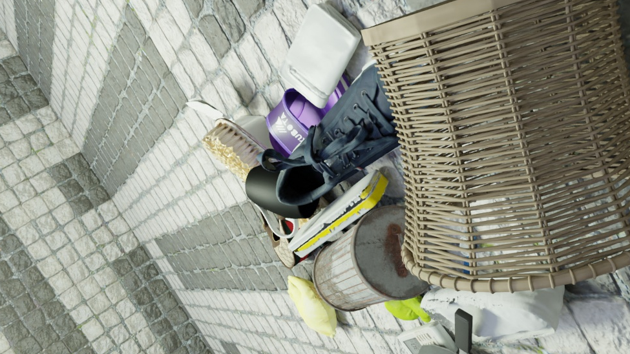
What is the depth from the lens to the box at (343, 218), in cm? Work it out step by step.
Opposite edges: (293, 252), (387, 178)
Physical span parallel to the image plane ≈ 18.0 cm
Span in the image = √((387 − 293)² + (252 − 178)²) = 120 px
Focal length ≈ 590 px
Distance from the camera = focal length × physical span ÷ span in the image = 590 × 18.0 ÷ 120 = 88.5 cm
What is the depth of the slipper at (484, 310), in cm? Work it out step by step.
Opposite edges: (420, 305), (562, 302)
Physical span parallel to the image plane ≈ 18.0 cm
Span in the image = √((562 − 420)² + (305 − 302)²) = 142 px
Distance from the camera = focal length × physical span ÷ span in the image = 590 × 18.0 ÷ 142 = 74.8 cm
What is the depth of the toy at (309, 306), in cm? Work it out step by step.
Opposite edges: (287, 277), (335, 334)
Physical span parallel to the image plane ≈ 16.0 cm
Span in the image = √((335 − 287)² + (334 − 277)²) = 75 px
Distance from the camera = focal length × physical span ÷ span in the image = 590 × 16.0 ÷ 75 = 125.9 cm
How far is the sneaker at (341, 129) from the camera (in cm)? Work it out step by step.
Opposite edges: (266, 171), (387, 91)
Physical span parallel to the image plane ≈ 17.6 cm
Span in the image = √((387 − 266)² + (171 − 91)²) = 145 px
Distance from the camera = focal length × physical span ÷ span in the image = 590 × 17.6 ÷ 145 = 71.6 cm
